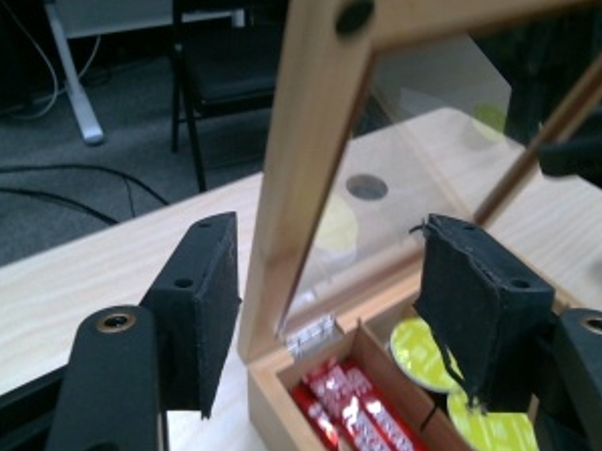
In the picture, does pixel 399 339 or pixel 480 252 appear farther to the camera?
pixel 399 339

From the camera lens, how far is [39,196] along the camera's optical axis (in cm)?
137.8

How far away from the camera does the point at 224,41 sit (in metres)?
1.317

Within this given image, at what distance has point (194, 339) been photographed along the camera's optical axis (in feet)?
0.239

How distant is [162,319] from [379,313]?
0.795ft

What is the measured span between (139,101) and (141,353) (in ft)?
6.487

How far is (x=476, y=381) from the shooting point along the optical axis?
0.081 m

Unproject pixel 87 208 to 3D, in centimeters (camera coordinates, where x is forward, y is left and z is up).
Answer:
(135.2, 66.7, 5.3)

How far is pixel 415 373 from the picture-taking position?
0.263m

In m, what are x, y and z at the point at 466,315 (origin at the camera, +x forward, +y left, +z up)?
(0.085, -0.032, -0.017)

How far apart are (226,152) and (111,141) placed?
0.431 metres

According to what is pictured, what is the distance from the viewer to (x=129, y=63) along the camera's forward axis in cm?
210.2

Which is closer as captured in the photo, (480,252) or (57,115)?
(480,252)

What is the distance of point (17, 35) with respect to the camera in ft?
5.431

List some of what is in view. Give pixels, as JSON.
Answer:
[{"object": "box", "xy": [311, 409]}]

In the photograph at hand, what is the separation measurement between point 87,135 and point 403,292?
1.580m

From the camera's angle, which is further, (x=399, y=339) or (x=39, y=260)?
(x=39, y=260)

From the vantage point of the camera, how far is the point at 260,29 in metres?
1.405
